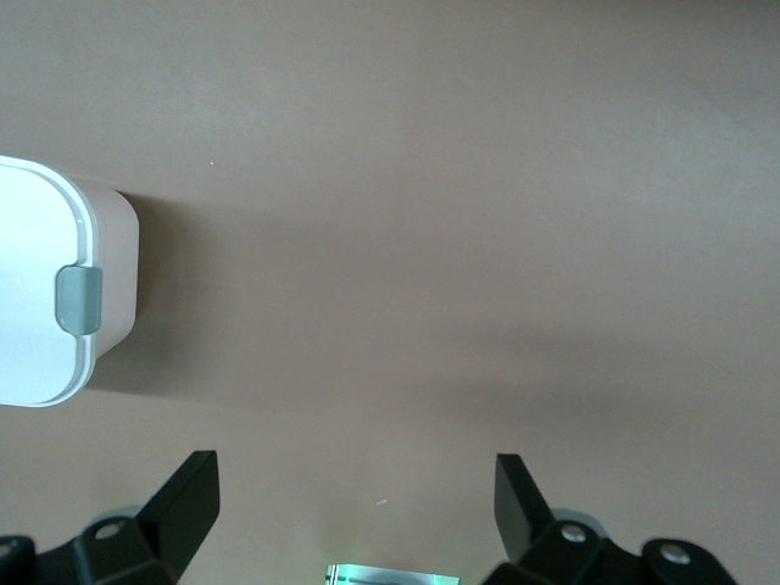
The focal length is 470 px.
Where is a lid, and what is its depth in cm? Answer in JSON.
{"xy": [50, 277], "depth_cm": 42.9}
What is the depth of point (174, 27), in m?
0.53
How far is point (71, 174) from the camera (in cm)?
56.1
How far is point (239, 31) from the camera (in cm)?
53.2
